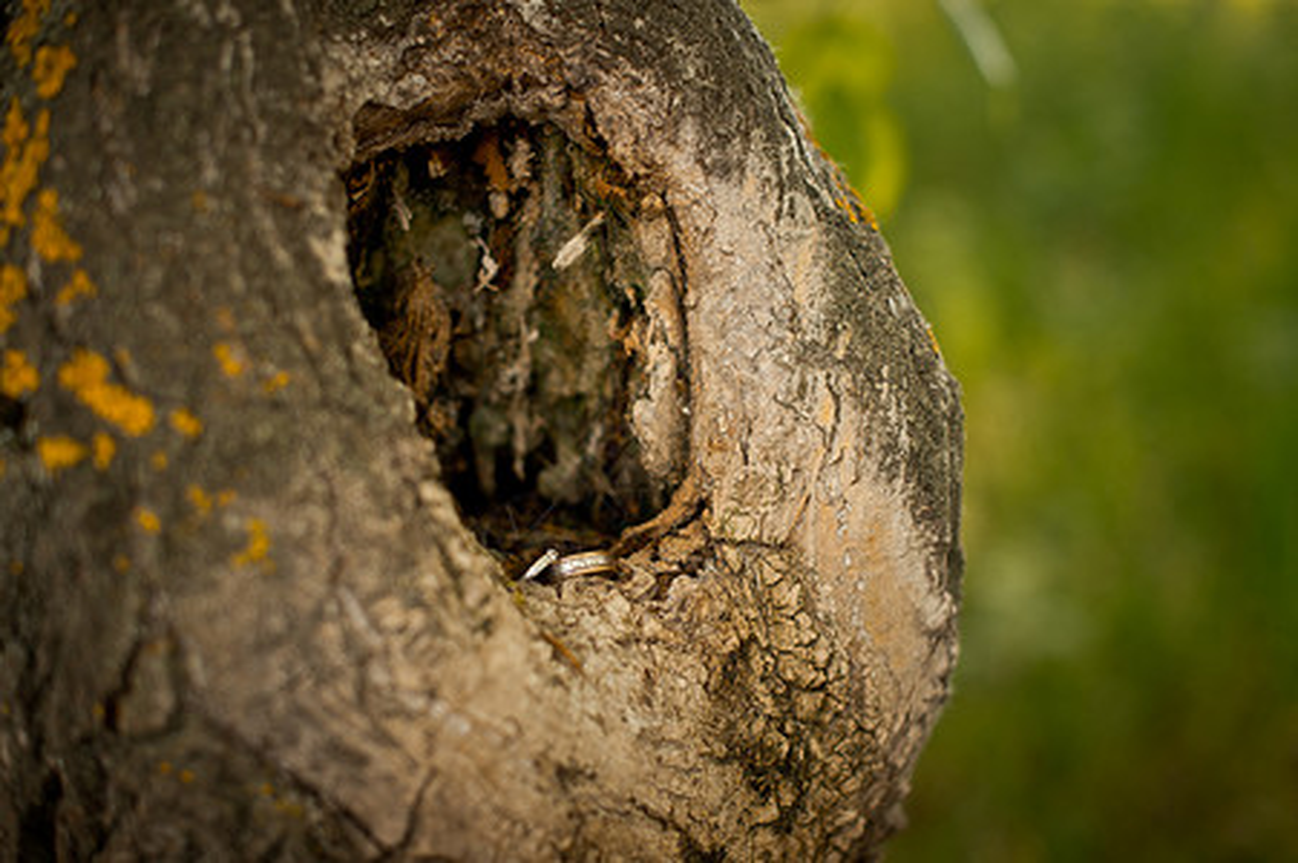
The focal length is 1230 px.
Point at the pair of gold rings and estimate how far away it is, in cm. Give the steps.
Position in the image: (571, 565)
Edge pixels: (528, 568), (617, 562)
Size in the image = √((617 − 528)² + (568 − 562)²) = 89 px
Physical size ≈ 3.0 cm
Depth = focal length × physical size ÷ size in the image = 1230 × 3.0 ÷ 89 = 41.5 cm
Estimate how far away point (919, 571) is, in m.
0.43
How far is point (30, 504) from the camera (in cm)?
32.2
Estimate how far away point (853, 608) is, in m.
0.42
